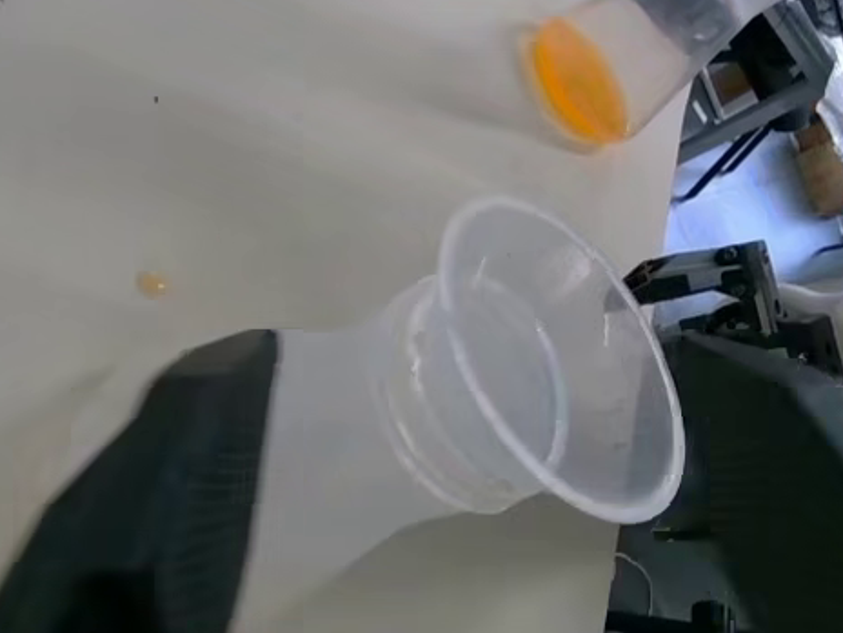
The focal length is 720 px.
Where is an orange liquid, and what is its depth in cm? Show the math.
Position in the image: (575, 80)
Opposite edges: (544, 23), (607, 142)
Apparent size = sqrt((607 - 544)**2 + (142 - 23)**2) = 135 px
Physical size ~ 8.3 cm
Depth = focal length * physical size / apparent size = 720 * 8.3 / 135 = 44.3 cm
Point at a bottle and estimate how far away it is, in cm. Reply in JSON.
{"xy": [607, 62], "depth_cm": 42.4}
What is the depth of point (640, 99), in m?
0.436
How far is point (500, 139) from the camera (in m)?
0.387
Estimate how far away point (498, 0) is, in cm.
43.3
